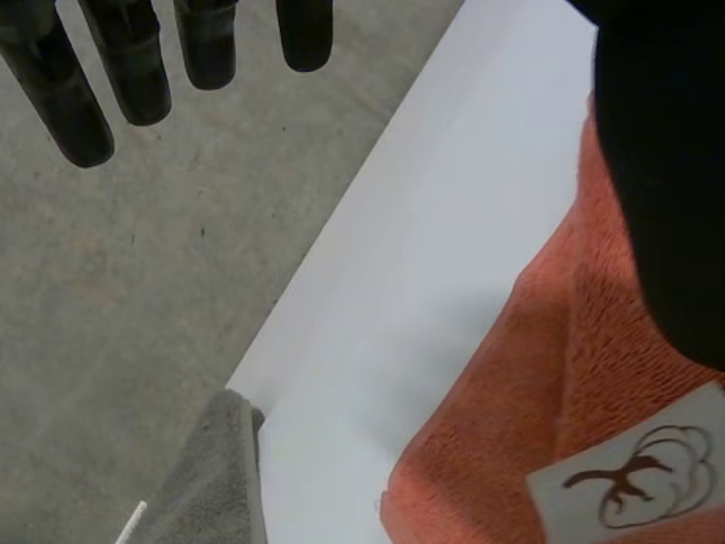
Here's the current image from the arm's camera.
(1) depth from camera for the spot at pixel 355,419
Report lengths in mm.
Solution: 332
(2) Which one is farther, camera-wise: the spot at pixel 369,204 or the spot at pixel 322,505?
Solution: spot at pixel 369,204
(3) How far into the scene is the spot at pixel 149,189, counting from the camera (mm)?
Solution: 573
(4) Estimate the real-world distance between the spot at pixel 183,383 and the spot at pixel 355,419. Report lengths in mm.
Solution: 319
